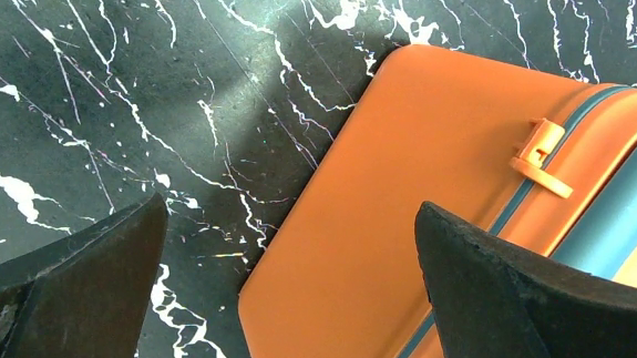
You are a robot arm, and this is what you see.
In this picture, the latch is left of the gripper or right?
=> Right
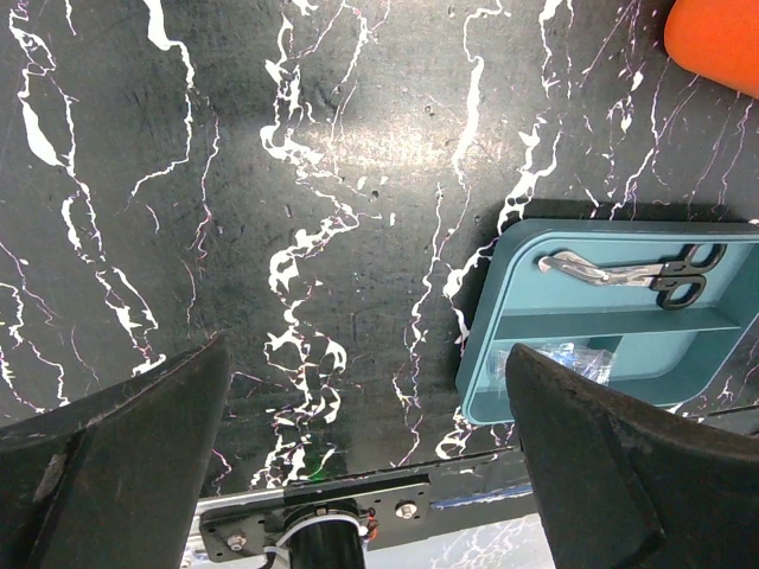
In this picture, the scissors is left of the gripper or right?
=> Right
